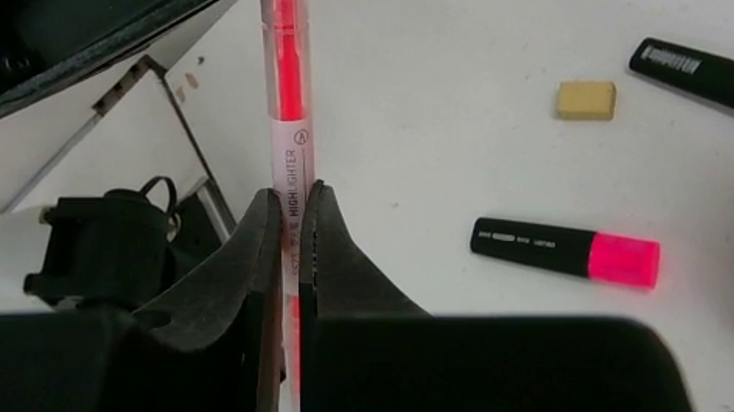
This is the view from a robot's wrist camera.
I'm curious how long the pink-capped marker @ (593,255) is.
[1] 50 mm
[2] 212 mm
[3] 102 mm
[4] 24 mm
[3]
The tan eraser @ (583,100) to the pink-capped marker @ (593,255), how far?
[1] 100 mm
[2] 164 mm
[1]
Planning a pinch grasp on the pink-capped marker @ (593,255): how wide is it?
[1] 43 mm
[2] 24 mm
[2]
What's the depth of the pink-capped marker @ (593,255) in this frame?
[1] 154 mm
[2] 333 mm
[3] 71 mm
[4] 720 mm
[2]
